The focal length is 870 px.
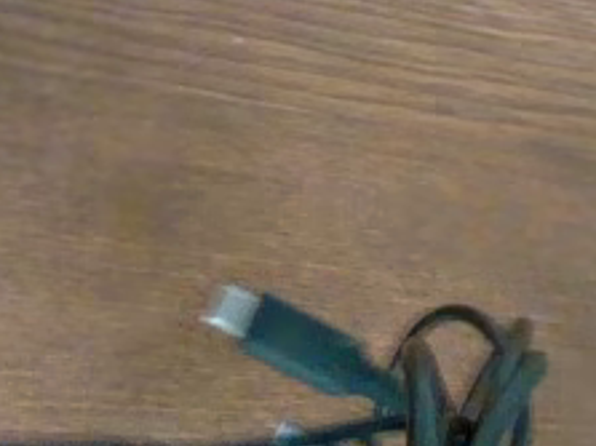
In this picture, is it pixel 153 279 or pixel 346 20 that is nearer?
pixel 153 279

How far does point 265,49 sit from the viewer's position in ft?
1.009

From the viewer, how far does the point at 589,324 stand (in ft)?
0.928

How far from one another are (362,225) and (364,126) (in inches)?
1.38

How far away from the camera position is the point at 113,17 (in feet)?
1.011

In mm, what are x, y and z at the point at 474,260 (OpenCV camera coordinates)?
(59, 12, 288)

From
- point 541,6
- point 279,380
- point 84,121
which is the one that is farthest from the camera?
point 541,6

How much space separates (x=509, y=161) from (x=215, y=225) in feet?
0.335

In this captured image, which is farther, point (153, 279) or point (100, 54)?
point (100, 54)

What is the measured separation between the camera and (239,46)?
0.307 metres

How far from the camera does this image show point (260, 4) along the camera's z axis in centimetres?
31.2

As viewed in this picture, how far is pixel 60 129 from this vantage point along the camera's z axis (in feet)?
0.971

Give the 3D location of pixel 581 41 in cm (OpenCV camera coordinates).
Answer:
(10.3, -6.7, 31.4)

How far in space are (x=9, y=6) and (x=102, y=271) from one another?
9.4 centimetres

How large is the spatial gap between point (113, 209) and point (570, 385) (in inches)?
6.23

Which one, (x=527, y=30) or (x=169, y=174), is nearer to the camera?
(x=169, y=174)

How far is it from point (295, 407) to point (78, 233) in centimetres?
8.6

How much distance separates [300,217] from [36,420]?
102mm

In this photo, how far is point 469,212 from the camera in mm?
293

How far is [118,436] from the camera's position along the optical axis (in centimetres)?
26.7

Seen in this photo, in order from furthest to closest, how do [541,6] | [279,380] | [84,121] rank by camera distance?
[541,6] > [84,121] > [279,380]

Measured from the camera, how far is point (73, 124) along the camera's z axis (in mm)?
297

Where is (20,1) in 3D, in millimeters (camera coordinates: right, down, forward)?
(-88, -71, 309)
